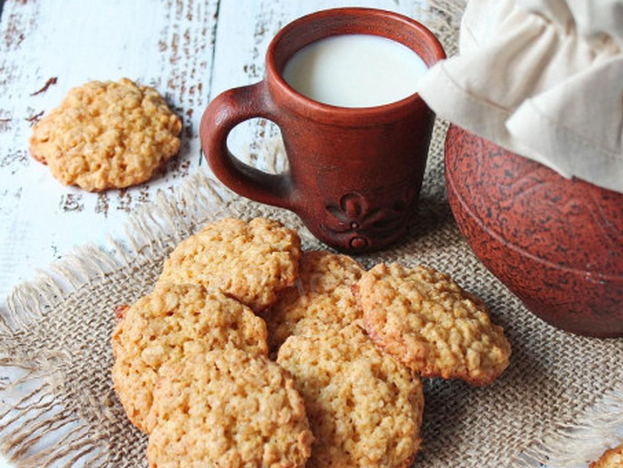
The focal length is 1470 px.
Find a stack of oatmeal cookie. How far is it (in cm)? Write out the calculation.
Position in the image: (289, 365)
Edge pixels: (116, 387), (504, 335)
Span in the image = sqrt((504 - 116)**2 + (387 - 335)**2) = 391 px
Physical span ~ 15.0 cm
Distance = focal length * physical span / span in the image = 1470 * 15.0 / 391 = 56.4 cm
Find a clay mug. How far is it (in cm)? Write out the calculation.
Position in the image: (332, 141)
Edge pixels: (301, 19), (362, 251)
Span in the image = sqrt((362 - 301)**2 + (251 - 19)**2) = 240 px
Physical span ~ 9.8 cm
Distance = focal length * physical span / span in the image = 1470 * 9.8 / 240 = 60.0 cm
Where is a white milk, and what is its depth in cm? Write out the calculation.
Position in the image: (355, 70)
Edge pixels: (283, 72), (427, 70)
Span in the image = sqrt((427 - 283)**2 + (72 - 70)**2) = 144 px
Physical span ~ 5.9 cm
Distance = focal length * physical span / span in the image = 1470 * 5.9 / 144 = 60.2 cm
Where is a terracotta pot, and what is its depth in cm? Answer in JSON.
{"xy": [603, 240], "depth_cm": 53.3}
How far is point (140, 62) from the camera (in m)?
0.732
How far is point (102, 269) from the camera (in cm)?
63.3
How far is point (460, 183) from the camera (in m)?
0.569
